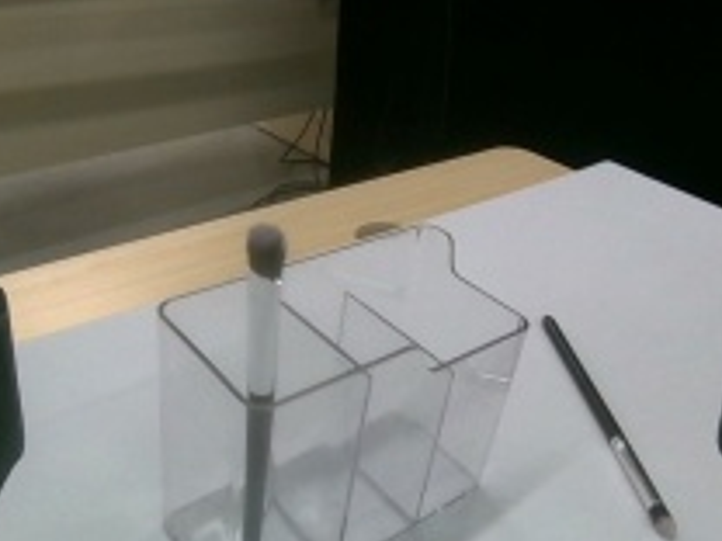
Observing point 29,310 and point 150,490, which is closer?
point 150,490

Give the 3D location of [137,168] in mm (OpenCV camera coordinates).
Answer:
(-600, -274, 1964)

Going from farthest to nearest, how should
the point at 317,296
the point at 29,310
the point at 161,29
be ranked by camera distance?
1. the point at 161,29
2. the point at 29,310
3. the point at 317,296

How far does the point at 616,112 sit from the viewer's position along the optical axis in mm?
1271

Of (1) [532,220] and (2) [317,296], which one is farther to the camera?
(1) [532,220]

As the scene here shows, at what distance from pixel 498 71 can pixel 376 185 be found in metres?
0.909

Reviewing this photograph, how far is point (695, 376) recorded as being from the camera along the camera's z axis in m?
0.424

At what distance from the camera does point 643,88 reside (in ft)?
3.994

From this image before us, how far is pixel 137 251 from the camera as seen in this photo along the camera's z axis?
1.645 ft

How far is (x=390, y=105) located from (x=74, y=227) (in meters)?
0.807

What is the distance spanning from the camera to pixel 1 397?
8.2cm

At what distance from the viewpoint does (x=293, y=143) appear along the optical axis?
7.200 feet

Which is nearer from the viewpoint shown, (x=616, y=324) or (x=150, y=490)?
(x=150, y=490)

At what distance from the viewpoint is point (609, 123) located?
1.288m

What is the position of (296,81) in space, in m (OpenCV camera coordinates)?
(-0.166, -0.477, 1.889)

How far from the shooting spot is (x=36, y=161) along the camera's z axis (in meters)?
1.485

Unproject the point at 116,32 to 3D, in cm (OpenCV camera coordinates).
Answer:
(-49.6, -48.1, 148.0)

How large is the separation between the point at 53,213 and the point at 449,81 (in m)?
0.970

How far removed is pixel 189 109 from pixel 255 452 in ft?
5.190

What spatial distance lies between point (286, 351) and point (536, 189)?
409mm

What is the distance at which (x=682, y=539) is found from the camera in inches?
12.72

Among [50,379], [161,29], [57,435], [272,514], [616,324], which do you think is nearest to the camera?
[272,514]
